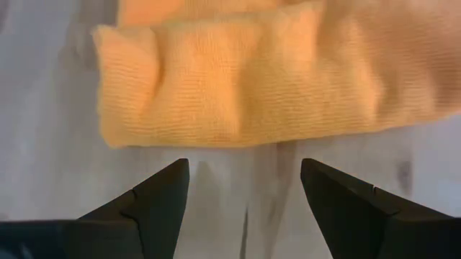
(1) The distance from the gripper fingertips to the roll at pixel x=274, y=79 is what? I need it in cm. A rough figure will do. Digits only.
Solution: 4
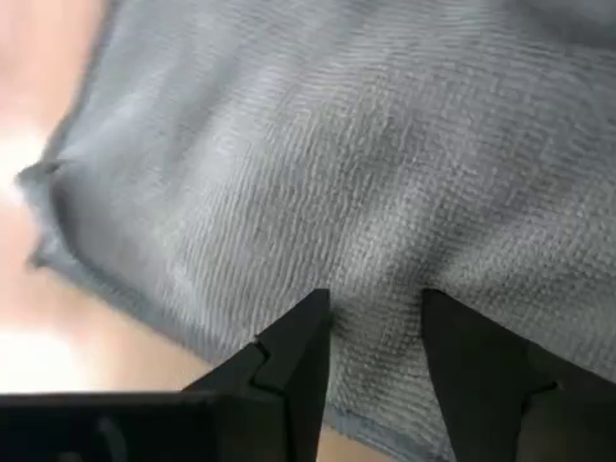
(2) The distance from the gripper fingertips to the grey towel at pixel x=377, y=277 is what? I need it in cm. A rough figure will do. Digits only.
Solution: 1
